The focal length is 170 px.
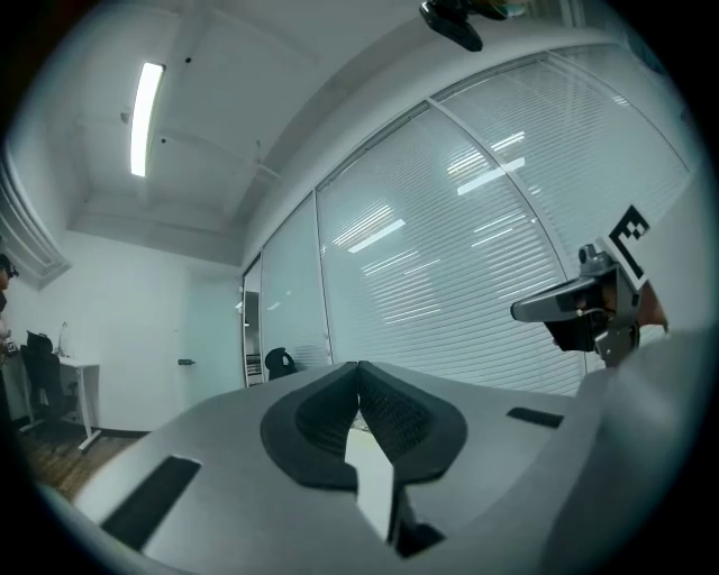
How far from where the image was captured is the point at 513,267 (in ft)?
1.582

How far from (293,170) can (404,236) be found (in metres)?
1.850

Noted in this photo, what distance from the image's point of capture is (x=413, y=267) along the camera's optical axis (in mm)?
735

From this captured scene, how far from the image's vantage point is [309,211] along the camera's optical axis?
1359mm

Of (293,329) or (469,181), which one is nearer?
(469,181)

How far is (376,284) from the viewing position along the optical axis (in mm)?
842

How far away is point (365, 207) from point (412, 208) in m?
0.316

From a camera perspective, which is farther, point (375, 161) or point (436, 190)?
point (375, 161)

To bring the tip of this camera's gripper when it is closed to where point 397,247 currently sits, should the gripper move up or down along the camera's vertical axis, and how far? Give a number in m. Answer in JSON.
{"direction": "up", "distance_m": 0.236}

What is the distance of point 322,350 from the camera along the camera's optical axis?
1.000m

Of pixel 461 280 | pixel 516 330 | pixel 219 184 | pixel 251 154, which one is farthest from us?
pixel 219 184

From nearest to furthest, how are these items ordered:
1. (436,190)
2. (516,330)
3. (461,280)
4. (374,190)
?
(516,330)
(461,280)
(436,190)
(374,190)

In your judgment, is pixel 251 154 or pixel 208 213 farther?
pixel 208 213

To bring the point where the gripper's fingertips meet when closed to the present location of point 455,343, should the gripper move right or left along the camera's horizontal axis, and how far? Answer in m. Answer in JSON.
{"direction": "right", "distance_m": 0.354}

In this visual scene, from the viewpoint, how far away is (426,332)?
0.655 metres

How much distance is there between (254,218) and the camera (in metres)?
2.439

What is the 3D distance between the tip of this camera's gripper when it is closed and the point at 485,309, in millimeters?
613

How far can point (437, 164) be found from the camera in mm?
715

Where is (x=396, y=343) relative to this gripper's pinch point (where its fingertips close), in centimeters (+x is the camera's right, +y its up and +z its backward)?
(15.2, -20.8, -62.0)

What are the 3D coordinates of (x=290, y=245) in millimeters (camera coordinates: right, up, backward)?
(-638, 364, -1462)

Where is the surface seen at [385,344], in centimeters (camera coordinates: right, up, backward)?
(11.9, -27.6, -76.1)

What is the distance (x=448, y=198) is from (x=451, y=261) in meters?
0.300

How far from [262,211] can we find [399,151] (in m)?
2.193

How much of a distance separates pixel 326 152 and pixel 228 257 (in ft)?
7.469

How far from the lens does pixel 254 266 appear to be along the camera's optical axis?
2269 mm

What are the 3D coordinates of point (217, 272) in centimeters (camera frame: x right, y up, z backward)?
(-222.4, 19.9, -217.8)

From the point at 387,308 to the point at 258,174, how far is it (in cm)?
243.3
